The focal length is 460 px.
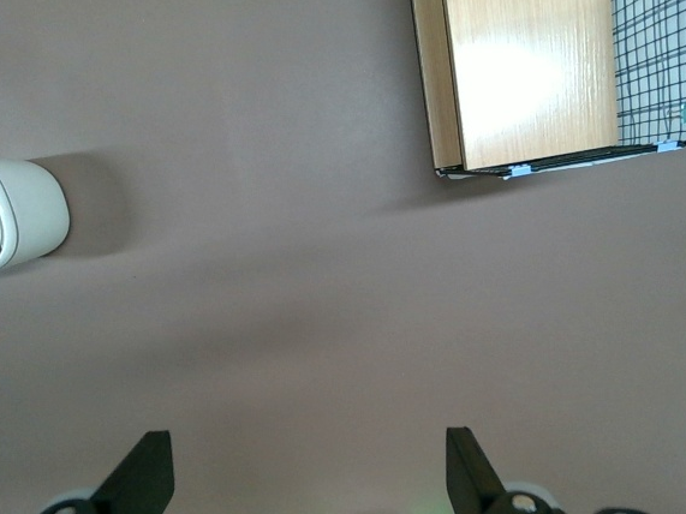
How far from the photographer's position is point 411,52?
589mm

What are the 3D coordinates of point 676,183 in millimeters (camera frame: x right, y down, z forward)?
(453, -100, 625)

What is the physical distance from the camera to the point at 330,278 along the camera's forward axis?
642 mm

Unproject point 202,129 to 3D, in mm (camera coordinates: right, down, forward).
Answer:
(-183, -166, 603)

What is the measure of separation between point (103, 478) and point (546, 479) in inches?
26.82

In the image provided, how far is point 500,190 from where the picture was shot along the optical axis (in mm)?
623

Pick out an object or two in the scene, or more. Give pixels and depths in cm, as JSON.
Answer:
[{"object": "bin", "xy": [0, 215], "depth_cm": 49.0}]

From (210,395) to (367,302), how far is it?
0.879ft

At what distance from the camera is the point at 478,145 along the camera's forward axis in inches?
18.56

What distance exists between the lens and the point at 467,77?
0.460 m

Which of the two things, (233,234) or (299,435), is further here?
(299,435)

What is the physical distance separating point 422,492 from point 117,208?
0.614m

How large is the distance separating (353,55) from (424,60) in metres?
0.090

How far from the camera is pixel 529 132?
470mm

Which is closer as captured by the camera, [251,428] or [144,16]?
[144,16]

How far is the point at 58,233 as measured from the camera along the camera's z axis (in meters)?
0.596

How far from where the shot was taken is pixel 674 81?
1.296ft
